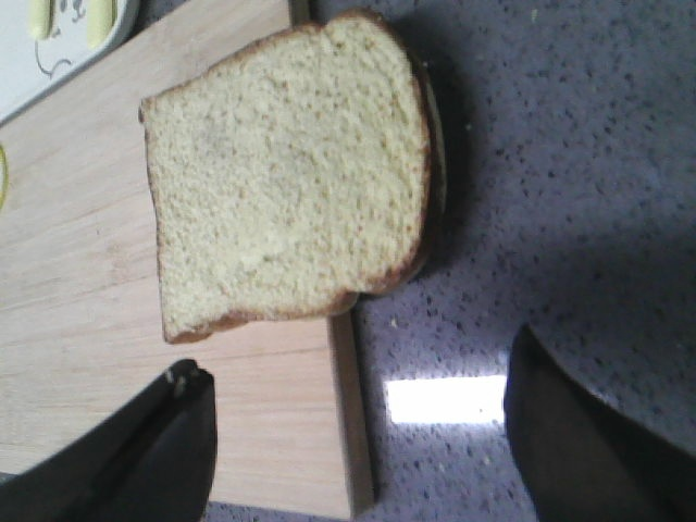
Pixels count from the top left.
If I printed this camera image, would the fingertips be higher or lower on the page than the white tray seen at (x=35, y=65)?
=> Lower
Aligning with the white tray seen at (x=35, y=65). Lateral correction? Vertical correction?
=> Left 0.229 metres; up 0.058 metres
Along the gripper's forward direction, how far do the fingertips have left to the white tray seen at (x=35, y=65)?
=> Approx. 0.312 metres
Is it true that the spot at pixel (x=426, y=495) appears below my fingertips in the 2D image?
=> Yes
